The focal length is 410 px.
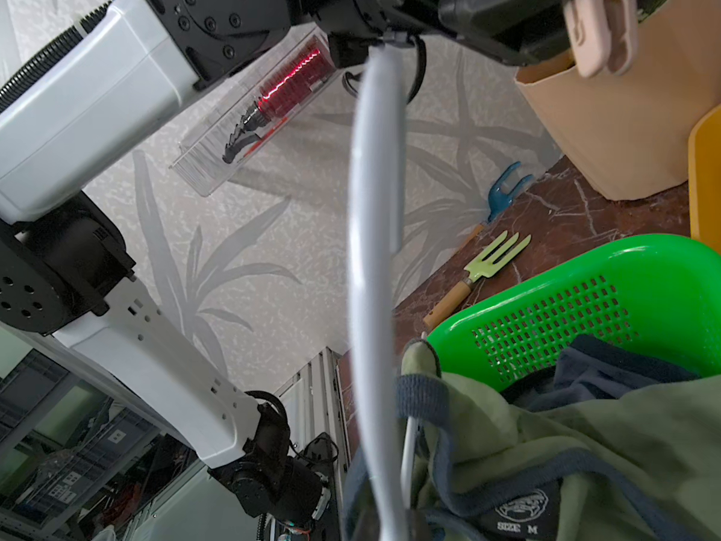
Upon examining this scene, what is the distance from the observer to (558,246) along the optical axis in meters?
0.517

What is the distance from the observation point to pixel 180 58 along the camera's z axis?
240 mm

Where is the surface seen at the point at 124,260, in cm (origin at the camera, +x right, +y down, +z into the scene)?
(-20.9, -0.7, 38.0)

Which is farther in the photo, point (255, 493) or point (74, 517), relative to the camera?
point (74, 517)

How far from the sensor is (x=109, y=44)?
0.789ft

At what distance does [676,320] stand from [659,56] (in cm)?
22.9

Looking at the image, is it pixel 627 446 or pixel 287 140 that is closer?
pixel 627 446

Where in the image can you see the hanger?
(375, 244)

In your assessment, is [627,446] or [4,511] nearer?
[627,446]

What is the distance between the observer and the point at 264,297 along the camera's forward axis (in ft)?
2.460

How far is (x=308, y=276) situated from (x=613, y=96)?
52.1 centimetres

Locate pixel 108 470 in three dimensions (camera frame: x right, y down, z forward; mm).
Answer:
(-1304, 976, 2159)

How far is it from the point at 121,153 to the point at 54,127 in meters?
0.035

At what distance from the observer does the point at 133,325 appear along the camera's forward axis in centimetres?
36.6

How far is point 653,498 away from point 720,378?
0.071 m

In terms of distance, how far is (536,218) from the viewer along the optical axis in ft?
1.946

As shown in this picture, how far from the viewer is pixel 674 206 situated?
1.396 feet

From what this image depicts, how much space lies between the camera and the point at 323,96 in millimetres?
651
